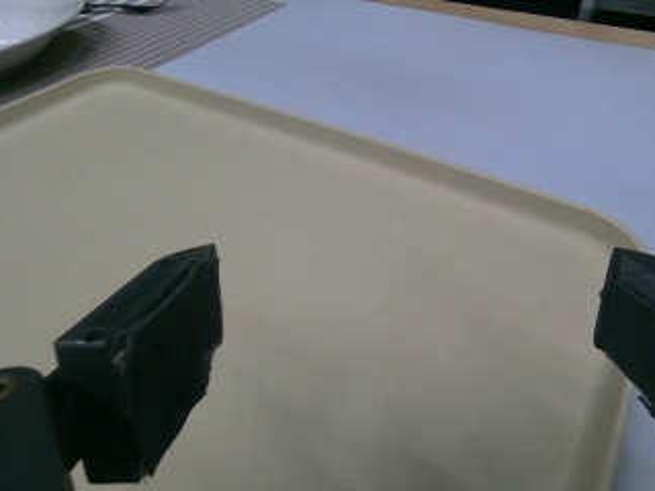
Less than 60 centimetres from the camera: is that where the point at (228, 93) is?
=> Yes.
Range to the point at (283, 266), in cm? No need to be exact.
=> 20 centimetres.
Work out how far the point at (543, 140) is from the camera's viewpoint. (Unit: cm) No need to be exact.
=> 25 centimetres.
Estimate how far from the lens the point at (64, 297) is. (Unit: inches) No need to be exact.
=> 8 inches.
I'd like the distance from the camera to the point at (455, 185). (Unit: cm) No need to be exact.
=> 22 centimetres.
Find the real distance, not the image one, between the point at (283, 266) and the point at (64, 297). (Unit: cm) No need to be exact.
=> 9 centimetres.
